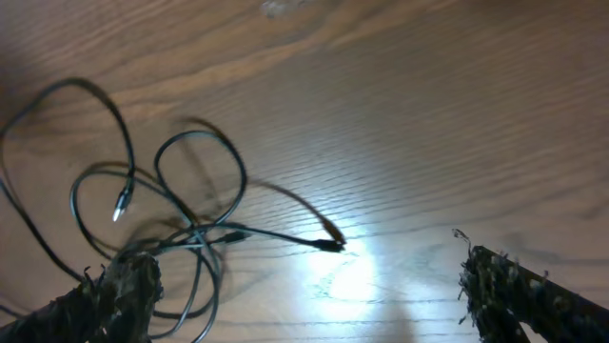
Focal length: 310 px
Input: how much distance between gripper fingers and the small plug at (x=124, y=200)
Reply in plain English.
Output: Estimated at 28.9 cm.
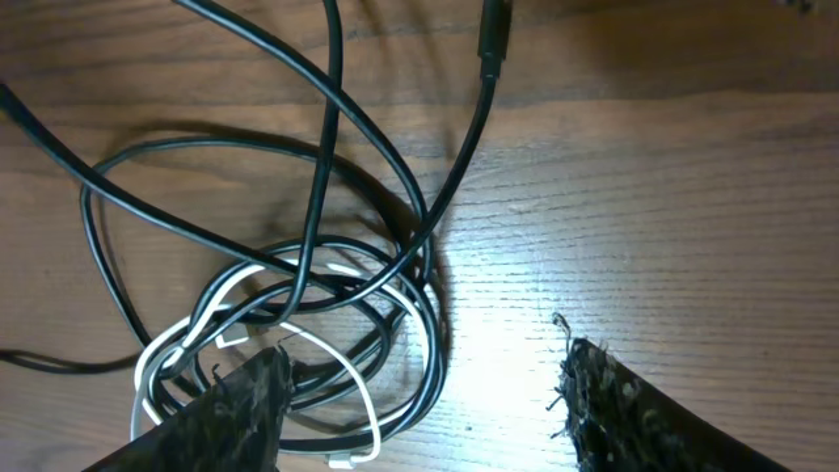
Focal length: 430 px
Input: how much distance between gripper fingers and the black plug at (x=490, y=58)
Reply in plain English.
Output: Estimated at 11.0 cm.
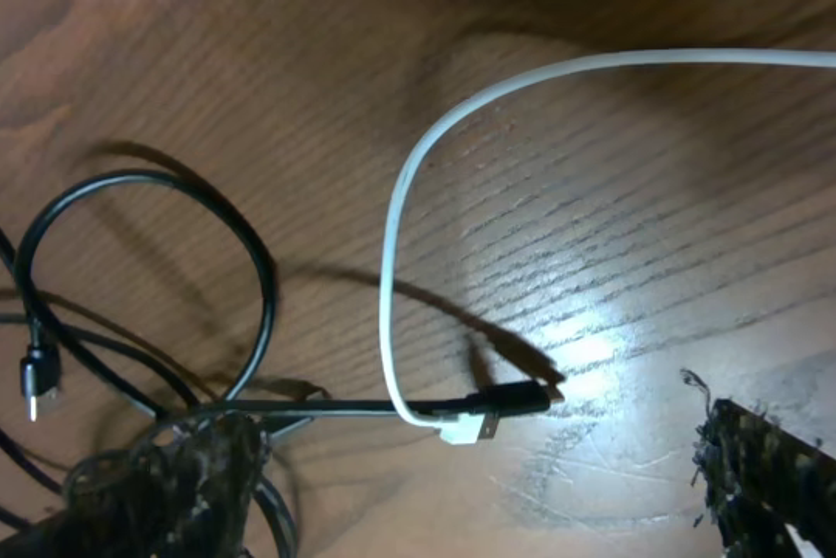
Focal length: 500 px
Input: how much distance between gripper fingers and the small plug at (x=42, y=361)
Reply in plain English.
Output: Estimated at 22.7 cm.
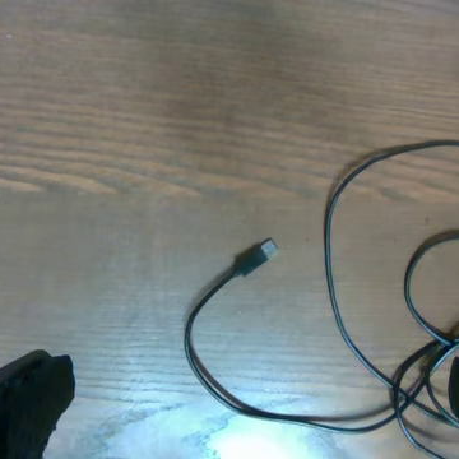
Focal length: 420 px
Input: how much distance between gripper fingers and the small plug at (x=256, y=255)
Reply in plain English.
Output: Estimated at 27.4 cm.
